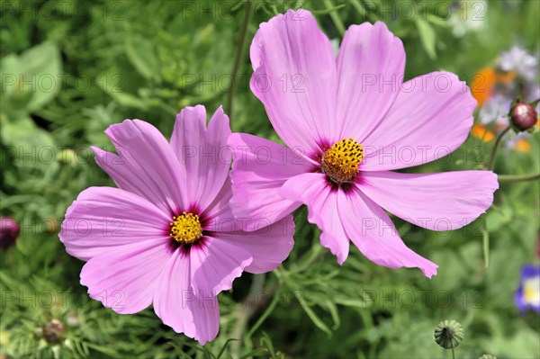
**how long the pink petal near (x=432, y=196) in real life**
It measures roughly 0.035 m.

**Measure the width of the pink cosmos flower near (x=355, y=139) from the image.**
Something like 0.076 m.

